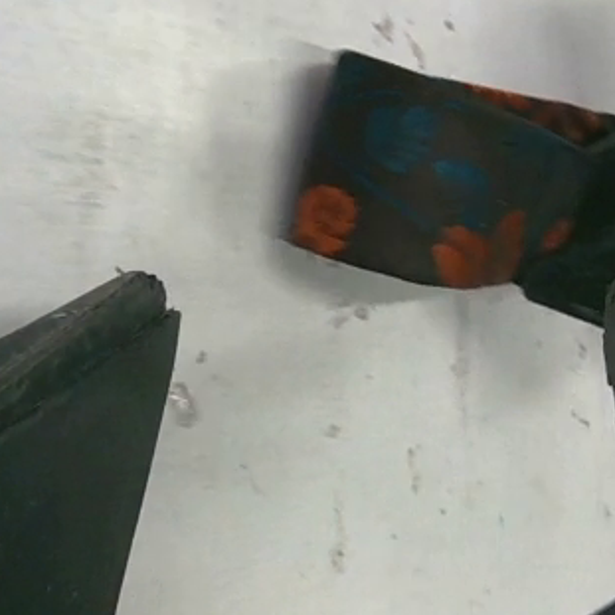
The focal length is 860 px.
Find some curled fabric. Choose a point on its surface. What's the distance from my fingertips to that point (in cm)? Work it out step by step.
Where the fingertips would meet: at (382, 292), depth ≈ 14.9 cm
Curled fabric: at (449, 165), depth ≈ 22.1 cm
Ahead = object depth - fingertip depth = 22.1 - 14.9 = 7.2 cm
Right of the fingertips ≈ 1.5 cm
Down from the fingertips ≈ -2.4 cm
Straight-line distance = √(ahead² + right² + down²) = √(7.2² + 1.5² + (-2.4)²) = 7.7 cm
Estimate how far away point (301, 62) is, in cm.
24.1
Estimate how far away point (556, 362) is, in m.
0.33
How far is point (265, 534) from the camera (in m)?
0.22
